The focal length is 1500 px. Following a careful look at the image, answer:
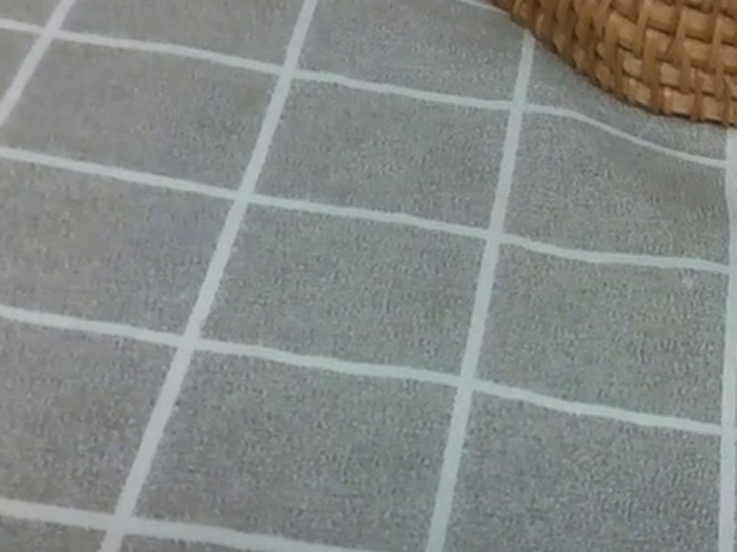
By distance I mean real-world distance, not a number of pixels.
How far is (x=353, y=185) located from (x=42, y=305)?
0.204 feet

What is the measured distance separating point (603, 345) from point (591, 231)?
30 millimetres

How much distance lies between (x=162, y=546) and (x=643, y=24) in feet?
0.479

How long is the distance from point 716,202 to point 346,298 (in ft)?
0.266

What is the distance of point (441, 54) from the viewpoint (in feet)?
1.071

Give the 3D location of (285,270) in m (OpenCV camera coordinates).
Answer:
(-0.015, -0.001, 0.277)

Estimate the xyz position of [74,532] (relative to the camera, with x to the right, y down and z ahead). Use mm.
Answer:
(-43, 38, 234)

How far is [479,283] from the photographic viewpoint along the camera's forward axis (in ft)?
0.914

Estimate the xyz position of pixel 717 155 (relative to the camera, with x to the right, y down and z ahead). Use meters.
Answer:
(0.073, -0.026, 0.311)

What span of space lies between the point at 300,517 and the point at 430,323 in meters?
0.048

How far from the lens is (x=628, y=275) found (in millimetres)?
283

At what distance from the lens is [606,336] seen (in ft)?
0.890

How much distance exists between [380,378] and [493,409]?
0.79 inches

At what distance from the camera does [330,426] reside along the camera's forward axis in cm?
25.2

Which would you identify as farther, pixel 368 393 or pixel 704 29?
pixel 704 29

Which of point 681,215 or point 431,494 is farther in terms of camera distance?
point 681,215

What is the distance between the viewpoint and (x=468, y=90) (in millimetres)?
318

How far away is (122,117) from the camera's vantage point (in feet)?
0.993

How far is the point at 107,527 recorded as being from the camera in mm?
236

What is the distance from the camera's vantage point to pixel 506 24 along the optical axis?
1.105 ft
